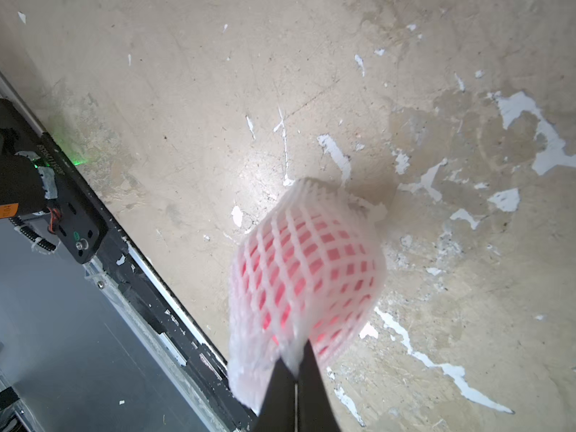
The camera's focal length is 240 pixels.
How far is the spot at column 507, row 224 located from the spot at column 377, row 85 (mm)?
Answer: 114 mm
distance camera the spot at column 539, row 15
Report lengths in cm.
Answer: 12.1 cm
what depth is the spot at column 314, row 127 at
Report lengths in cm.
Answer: 17.5 cm
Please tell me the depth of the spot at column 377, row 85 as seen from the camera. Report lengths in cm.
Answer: 15.5 cm
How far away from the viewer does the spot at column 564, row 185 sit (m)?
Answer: 0.132 m
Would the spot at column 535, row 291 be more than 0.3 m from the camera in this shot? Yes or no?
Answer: No
